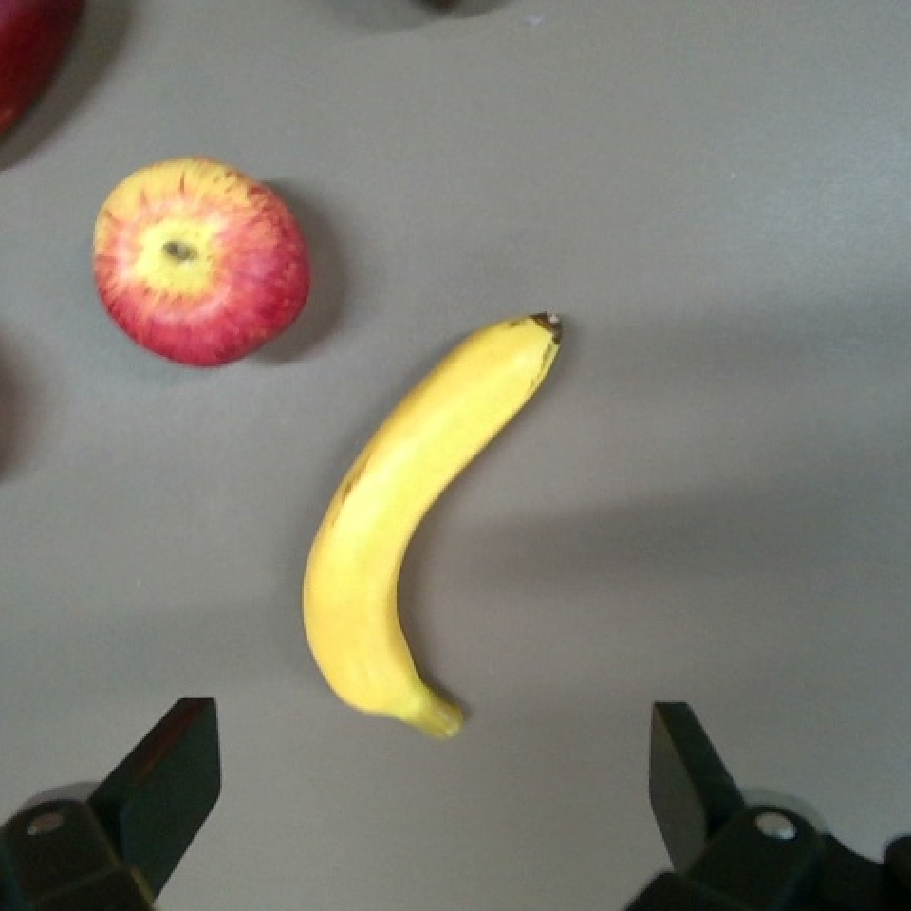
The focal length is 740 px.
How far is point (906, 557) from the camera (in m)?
0.331
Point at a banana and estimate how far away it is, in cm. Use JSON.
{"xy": [484, 380], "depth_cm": 28.5}
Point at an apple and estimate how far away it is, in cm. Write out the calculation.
Position in the image: (202, 266)
Edge pixels: (93, 261), (308, 261)
Apparent size = 308 - 93 = 215 px
Real size: about 7.3 cm
Distance = focal length * real size / apparent size = 740 * 7.3 / 215 = 25.1 cm
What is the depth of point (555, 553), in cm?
33.2
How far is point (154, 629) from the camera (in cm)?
34.1
